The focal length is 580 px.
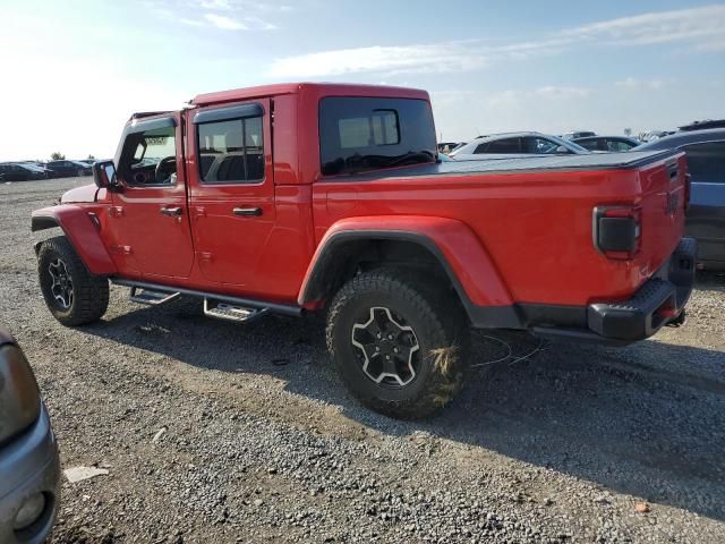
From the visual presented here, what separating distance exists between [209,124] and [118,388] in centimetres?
199

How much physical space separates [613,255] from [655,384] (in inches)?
62.9

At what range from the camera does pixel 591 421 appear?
3.37 m

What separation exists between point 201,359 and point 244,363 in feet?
1.27

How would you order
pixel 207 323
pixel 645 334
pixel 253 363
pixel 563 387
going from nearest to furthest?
pixel 645 334, pixel 563 387, pixel 253 363, pixel 207 323

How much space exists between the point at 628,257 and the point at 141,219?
379 cm

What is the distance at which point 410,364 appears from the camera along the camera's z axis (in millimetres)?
3352

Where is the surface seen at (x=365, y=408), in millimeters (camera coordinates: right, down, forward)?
(18, 854, 3637)

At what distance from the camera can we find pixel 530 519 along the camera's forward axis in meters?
2.54

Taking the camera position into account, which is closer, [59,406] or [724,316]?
[59,406]

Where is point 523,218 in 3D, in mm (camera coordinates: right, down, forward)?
(777, -259, 2797)

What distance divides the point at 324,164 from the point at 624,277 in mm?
1939

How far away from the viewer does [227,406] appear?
12.3 ft

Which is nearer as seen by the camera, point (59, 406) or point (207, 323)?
point (59, 406)

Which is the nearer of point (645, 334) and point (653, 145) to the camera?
point (645, 334)

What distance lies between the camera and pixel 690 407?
3453mm

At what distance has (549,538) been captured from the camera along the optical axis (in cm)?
241

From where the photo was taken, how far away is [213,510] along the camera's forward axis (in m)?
2.70

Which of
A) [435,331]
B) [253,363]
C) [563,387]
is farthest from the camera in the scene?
[253,363]

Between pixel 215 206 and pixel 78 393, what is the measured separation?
1.61 meters

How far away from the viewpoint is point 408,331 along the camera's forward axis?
131 inches

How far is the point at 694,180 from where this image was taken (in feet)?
19.6

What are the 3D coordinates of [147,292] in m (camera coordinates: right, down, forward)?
(-1.93, 0.19, 5.21)
